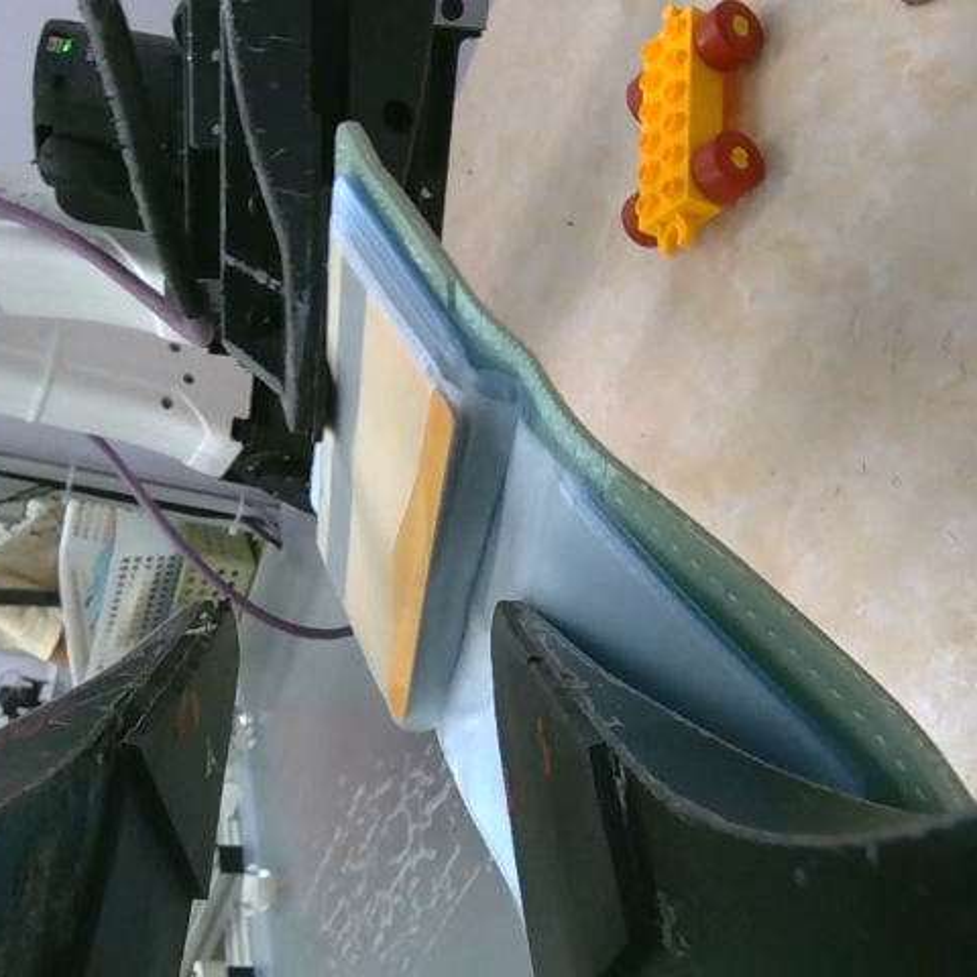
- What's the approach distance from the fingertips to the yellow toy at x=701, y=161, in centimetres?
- Around 25.6 cm forward.
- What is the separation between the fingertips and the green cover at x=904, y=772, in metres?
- The green cover at x=904, y=772 is 0.084 m away.
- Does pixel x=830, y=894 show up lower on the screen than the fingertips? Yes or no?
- Yes.
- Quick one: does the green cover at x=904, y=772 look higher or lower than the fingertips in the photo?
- The green cover at x=904, y=772 is lower in the photo.
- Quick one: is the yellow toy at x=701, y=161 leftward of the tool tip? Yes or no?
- no
